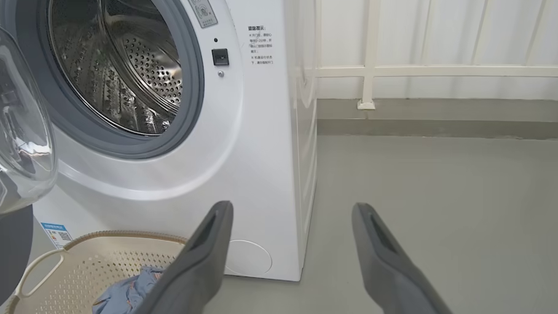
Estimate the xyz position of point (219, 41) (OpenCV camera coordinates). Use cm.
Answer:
(-7.6, -14.8, 39.2)

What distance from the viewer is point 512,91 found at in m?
1.19

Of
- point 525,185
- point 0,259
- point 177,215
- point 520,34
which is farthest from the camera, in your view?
point 520,34

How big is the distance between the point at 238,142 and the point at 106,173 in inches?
10.96

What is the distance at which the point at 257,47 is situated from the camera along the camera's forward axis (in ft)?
1.22

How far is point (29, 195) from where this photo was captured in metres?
0.34

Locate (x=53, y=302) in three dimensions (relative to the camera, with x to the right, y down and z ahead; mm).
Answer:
(-400, 259, 529)

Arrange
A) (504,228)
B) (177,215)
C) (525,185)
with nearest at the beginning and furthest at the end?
1. (177,215)
2. (504,228)
3. (525,185)

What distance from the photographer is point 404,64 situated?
114.7 centimetres

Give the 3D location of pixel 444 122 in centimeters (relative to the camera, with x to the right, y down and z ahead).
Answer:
(59.2, -12.4, 108.6)

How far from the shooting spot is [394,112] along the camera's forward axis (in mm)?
1160

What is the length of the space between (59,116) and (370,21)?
3.153 ft

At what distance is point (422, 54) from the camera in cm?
110.8

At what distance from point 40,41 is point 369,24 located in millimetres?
943

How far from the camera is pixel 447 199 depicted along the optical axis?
31.53 inches

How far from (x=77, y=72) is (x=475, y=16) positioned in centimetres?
119.0

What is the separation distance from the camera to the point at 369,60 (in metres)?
1.12

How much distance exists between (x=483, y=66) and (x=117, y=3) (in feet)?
3.78

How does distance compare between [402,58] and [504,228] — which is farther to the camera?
[402,58]

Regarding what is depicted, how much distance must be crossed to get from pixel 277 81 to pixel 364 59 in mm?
853

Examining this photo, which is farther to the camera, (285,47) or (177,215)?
(177,215)

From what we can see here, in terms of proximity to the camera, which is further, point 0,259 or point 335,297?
point 335,297

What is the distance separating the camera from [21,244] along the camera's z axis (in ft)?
1.30
